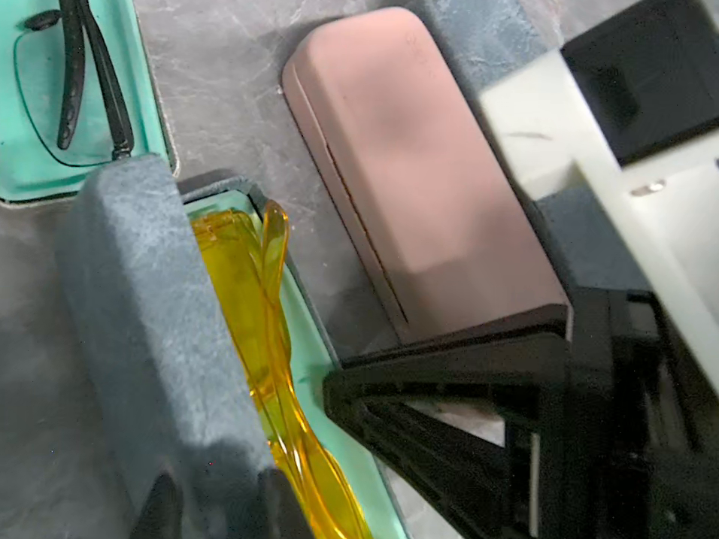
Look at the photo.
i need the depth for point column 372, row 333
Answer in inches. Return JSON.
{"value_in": 8.8}

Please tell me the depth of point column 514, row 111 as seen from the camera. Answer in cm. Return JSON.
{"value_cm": 13.2}

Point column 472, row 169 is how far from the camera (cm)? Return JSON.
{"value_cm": 23.1}

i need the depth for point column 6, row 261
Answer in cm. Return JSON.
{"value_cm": 14.7}

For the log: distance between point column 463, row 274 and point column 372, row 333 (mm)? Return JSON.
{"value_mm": 43}

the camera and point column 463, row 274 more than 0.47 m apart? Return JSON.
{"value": false}

